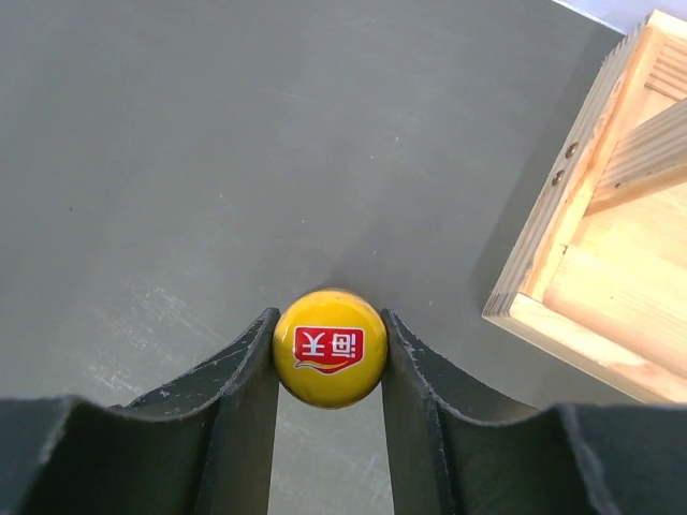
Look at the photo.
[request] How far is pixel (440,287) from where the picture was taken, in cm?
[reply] about 30.7 centimetres
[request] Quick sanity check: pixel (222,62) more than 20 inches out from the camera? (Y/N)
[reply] N
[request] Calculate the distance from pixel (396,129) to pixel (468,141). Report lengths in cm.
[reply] about 5.6 centimetres
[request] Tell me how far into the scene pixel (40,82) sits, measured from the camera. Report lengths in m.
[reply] about 0.325 metres
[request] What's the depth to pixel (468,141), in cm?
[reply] about 32.3 centimetres
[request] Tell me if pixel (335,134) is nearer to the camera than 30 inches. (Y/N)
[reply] Y
